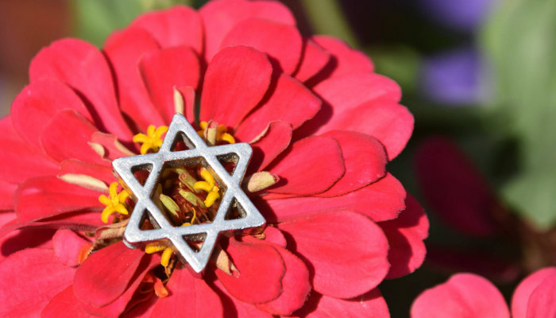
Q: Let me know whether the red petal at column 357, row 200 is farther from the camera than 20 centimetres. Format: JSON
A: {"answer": false}
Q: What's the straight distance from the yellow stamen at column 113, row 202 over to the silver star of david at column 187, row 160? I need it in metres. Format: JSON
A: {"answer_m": 0.014}
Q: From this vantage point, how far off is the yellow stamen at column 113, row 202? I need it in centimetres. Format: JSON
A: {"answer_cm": 15.5}
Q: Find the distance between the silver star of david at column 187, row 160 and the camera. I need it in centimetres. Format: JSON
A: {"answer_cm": 15.2}
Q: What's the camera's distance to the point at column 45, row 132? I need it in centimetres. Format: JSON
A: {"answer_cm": 15.9}
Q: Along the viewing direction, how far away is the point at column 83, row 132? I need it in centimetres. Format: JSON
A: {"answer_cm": 16.1}
